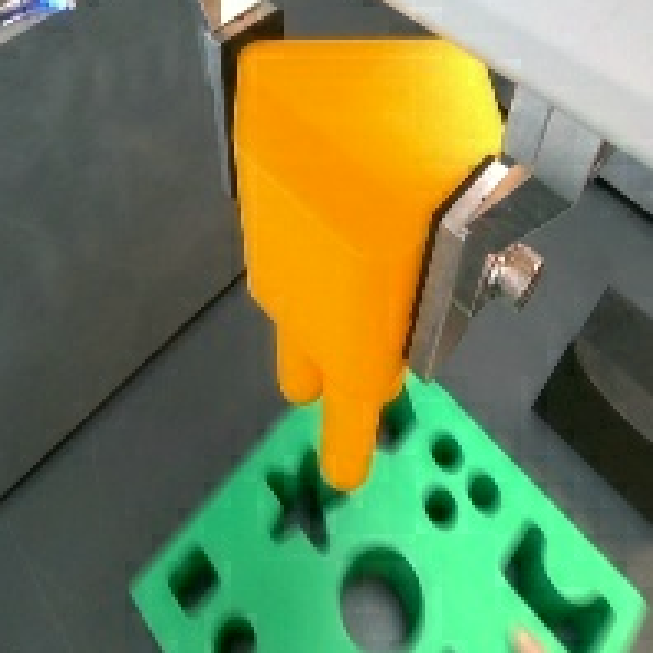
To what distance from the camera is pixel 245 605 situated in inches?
12.10

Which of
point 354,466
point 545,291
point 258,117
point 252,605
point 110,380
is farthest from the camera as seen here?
point 545,291

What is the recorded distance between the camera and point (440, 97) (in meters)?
0.131

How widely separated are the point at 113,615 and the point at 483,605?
0.247 metres

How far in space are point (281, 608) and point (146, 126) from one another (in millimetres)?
302

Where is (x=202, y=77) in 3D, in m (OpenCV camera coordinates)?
(-0.107, -0.162, 0.447)

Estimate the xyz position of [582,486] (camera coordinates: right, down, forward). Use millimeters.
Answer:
(200, 94, 409)

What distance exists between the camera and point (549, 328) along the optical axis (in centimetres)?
47.7

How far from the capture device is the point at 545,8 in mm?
67

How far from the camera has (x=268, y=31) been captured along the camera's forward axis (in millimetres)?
146

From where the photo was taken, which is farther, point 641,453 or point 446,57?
point 641,453

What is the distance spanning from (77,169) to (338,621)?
31.2 centimetres

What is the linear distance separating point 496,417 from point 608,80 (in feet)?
1.279

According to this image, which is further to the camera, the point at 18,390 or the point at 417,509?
the point at 18,390

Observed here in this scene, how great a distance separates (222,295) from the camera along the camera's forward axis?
475 millimetres

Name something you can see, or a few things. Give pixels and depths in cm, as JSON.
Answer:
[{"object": "green board", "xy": [466, 578], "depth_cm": 32.3}]

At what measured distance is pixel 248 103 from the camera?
0.428ft

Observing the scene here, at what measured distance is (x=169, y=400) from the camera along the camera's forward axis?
423mm
